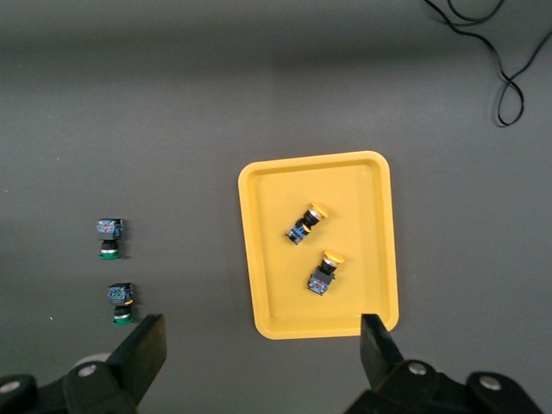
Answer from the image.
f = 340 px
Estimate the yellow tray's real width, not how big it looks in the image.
10.4 in
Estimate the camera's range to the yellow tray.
23.8 in
